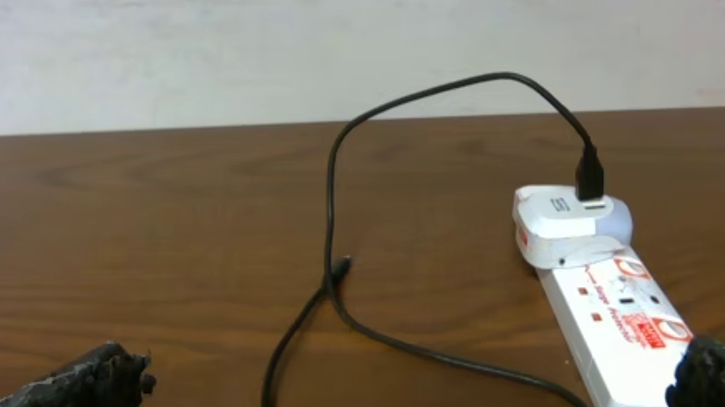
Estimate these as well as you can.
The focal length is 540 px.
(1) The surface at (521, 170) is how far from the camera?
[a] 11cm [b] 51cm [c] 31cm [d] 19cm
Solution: b
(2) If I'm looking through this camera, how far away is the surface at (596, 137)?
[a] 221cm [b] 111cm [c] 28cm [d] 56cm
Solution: d
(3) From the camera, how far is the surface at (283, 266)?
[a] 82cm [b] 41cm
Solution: b
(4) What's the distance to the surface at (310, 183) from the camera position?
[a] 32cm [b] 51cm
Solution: b
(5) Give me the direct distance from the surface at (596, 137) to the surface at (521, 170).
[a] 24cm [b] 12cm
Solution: b
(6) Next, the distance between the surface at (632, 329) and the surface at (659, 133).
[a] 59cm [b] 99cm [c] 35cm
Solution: c
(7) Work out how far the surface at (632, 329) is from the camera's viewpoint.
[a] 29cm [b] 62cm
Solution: a
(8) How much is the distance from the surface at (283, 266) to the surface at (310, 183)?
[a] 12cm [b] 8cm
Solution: a
